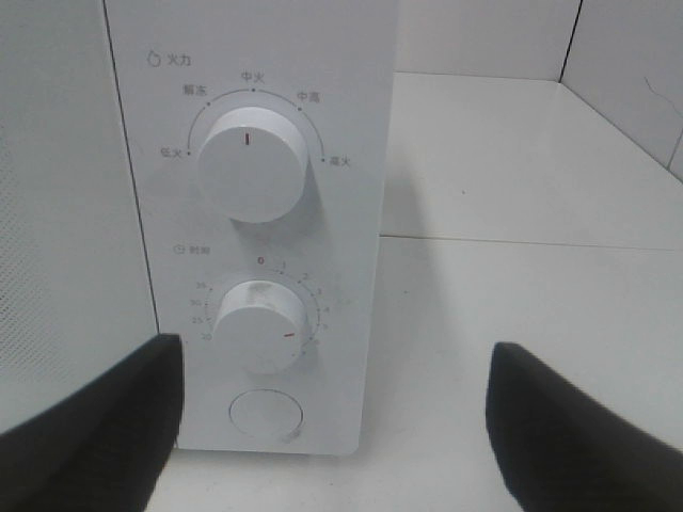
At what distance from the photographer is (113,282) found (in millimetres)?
224

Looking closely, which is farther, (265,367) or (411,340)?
(411,340)

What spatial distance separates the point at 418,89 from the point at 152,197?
78.9 cm

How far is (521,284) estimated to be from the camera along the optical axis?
1.463 ft

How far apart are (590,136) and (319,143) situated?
691mm

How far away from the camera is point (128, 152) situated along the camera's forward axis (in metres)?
0.195

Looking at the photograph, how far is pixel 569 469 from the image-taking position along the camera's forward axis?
0.280 feet

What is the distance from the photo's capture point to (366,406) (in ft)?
1.070

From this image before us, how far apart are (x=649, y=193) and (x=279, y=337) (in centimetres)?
55.4

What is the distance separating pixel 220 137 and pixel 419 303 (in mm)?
276

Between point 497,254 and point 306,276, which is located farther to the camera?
point 497,254

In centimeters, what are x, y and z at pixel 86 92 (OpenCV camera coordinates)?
(-8.7, -4.9, 18.3)

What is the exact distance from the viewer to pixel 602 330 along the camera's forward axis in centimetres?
40.2

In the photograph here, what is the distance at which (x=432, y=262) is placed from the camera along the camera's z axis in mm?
466

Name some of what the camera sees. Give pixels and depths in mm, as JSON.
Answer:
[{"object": "round button", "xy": [265, 414], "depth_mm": 260}]

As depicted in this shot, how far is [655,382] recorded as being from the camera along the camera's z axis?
1.176ft

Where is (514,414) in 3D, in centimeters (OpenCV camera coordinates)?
(3.4, 3.5, 10.4)

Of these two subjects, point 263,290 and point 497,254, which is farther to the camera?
point 497,254
